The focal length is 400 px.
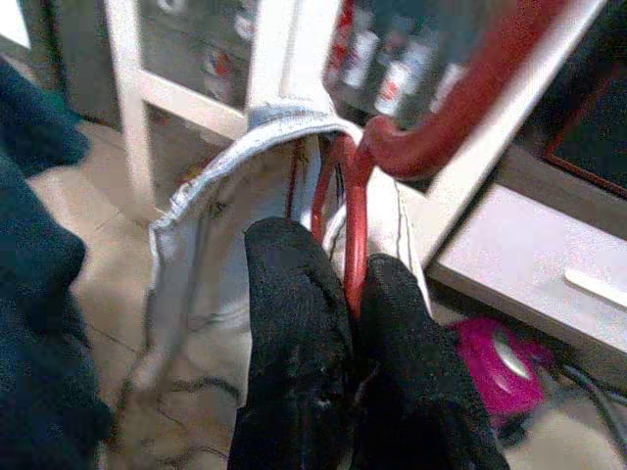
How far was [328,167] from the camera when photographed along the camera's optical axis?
0.380 feet

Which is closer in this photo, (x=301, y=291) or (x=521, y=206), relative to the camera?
(x=301, y=291)

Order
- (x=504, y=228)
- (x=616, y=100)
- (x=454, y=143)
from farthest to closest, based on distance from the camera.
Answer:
(x=504, y=228) > (x=616, y=100) > (x=454, y=143)

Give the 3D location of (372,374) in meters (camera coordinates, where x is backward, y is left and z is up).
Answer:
(-0.064, -0.010, -0.023)

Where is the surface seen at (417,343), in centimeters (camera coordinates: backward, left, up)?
(-6.4, -1.7, -1.8)

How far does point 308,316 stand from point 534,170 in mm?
688

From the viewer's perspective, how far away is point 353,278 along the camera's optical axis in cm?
8.0

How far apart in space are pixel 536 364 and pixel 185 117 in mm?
927

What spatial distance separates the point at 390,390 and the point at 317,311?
0.016 meters

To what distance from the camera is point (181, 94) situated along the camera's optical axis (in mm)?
758

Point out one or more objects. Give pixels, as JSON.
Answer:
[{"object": "red hanger", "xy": [354, 226]}]

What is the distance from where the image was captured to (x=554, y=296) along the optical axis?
0.729 meters

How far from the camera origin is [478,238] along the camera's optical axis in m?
0.719

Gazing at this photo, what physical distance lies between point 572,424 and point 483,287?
0.519 m

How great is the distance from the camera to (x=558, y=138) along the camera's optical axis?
61.0cm

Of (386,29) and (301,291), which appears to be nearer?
(301,291)

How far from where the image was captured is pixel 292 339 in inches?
2.34

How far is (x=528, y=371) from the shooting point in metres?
0.808
